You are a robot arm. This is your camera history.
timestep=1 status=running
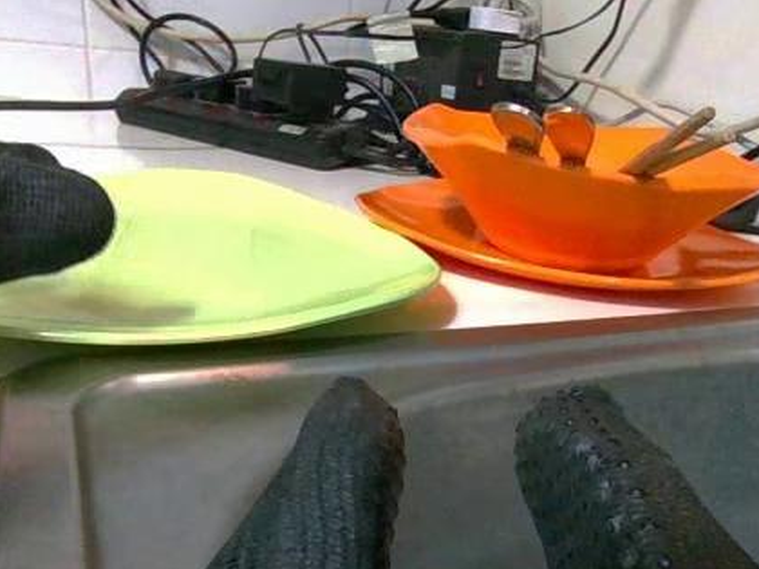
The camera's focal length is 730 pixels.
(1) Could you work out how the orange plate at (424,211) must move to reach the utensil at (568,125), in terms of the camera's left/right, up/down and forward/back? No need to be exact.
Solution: right by 6 cm, up by 1 cm, back by 11 cm
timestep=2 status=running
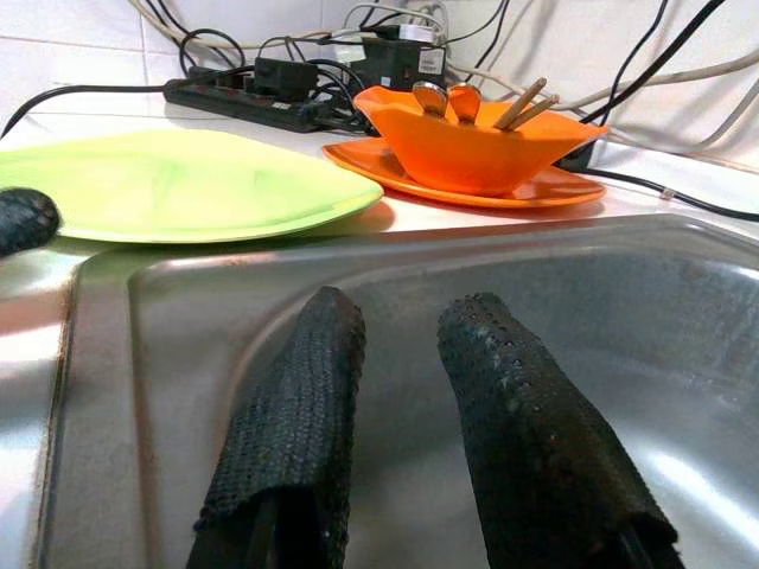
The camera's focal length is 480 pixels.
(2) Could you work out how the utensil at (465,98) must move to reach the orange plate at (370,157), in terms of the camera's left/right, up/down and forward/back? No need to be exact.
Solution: left by 6 cm, down by 0 cm, forward by 13 cm
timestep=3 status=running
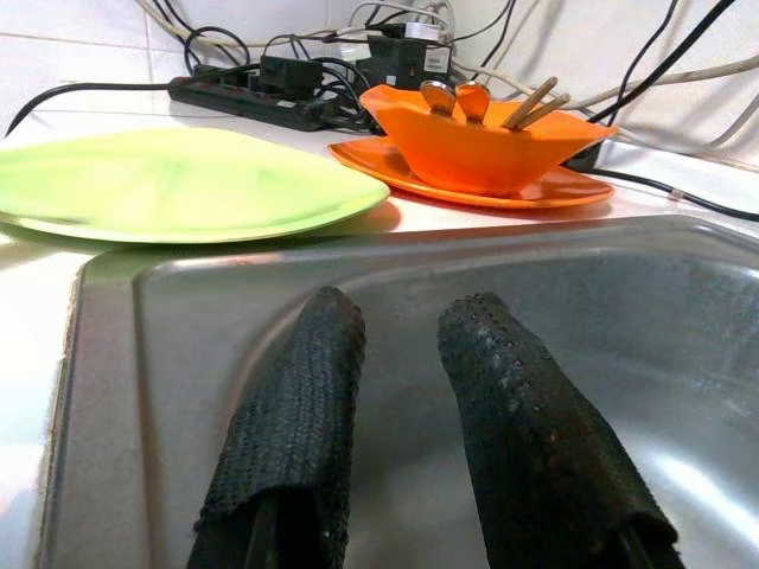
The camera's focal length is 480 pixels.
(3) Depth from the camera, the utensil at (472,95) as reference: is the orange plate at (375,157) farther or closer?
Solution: farther
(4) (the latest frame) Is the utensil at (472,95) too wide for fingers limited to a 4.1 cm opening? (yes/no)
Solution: no
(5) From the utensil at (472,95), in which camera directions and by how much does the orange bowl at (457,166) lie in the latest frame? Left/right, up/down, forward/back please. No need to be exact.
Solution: left by 0 cm, down by 3 cm, forward by 5 cm
